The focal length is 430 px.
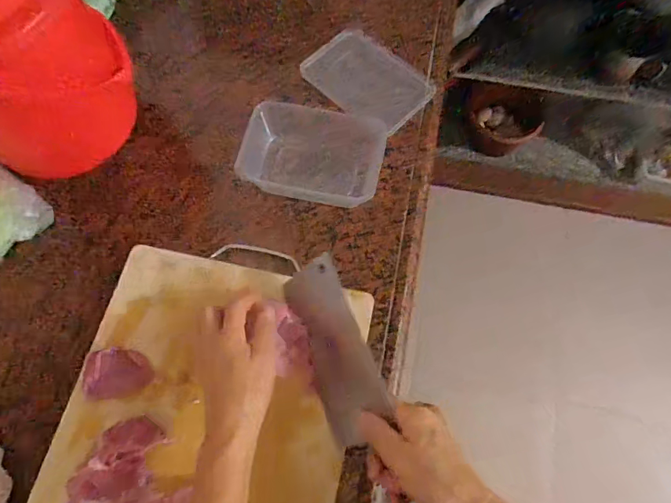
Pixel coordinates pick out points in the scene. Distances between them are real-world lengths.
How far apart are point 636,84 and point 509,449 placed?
1120 millimetres

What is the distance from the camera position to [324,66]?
57.2 centimetres

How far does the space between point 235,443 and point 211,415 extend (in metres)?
0.034

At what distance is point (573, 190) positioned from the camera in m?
1.232

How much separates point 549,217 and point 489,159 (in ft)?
0.817

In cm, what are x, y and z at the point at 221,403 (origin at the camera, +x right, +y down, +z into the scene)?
(-9.3, 12.4, 34.9)

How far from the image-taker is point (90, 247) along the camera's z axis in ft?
1.646

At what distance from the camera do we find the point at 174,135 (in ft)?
1.799

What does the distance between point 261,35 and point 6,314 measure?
469 mm

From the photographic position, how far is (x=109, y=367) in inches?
16.91

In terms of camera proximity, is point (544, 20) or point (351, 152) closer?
point (351, 152)

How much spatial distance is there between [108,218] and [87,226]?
2.5 centimetres

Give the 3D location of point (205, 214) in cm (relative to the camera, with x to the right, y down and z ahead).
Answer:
(-15.6, -4.5, 51.5)

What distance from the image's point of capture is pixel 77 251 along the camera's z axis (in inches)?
19.69

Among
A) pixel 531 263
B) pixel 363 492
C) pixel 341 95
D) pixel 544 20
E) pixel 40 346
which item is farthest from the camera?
pixel 531 263

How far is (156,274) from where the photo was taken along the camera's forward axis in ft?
1.515

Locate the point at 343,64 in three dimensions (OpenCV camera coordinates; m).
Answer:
(0.011, -0.245, 0.564)

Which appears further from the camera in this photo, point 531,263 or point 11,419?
point 531,263

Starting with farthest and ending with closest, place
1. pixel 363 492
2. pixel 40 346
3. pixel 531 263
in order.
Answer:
1. pixel 531 263
2. pixel 40 346
3. pixel 363 492

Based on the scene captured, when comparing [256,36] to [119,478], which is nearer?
[119,478]

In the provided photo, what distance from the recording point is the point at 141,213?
0.518 metres

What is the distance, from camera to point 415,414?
0.365 meters

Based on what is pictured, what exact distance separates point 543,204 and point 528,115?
0.263m
